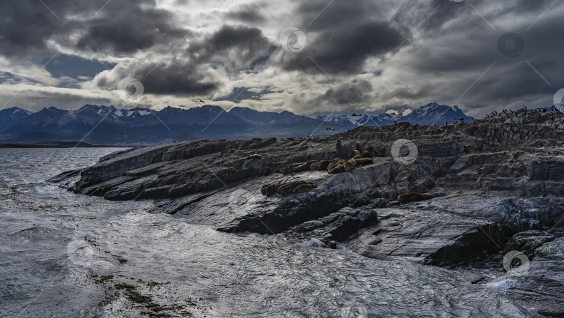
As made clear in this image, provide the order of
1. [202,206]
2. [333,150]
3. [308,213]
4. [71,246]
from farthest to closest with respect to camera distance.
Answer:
1. [333,150]
2. [202,206]
3. [308,213]
4. [71,246]

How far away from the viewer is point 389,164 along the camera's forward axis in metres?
35.4

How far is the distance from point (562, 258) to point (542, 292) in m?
4.10

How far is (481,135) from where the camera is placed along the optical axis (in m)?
39.6

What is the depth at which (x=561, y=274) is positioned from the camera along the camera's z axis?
1534 cm

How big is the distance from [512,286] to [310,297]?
1090cm

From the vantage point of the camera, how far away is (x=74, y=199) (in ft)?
142

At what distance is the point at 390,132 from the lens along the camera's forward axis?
45.9 m

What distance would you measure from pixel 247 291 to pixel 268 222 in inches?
468

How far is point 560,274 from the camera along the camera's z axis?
1537 cm

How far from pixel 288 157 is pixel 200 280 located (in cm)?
2845

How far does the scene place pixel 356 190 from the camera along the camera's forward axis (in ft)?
103

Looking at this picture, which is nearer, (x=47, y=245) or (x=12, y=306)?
(x=12, y=306)

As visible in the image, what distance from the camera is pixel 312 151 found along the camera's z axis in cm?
4381

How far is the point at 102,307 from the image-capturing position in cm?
1301

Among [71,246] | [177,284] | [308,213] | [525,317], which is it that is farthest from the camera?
[308,213]

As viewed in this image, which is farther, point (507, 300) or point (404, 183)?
point (404, 183)

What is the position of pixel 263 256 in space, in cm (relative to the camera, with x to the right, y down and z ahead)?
(-132, 699, 2056)

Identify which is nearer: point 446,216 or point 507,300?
point 507,300

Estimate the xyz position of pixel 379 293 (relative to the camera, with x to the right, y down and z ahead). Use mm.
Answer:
(5062, 7021, 15008)

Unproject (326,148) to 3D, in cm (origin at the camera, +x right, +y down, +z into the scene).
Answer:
(682, -164, 4372)

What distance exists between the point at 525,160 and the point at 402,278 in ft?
74.6

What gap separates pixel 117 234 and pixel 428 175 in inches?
1301
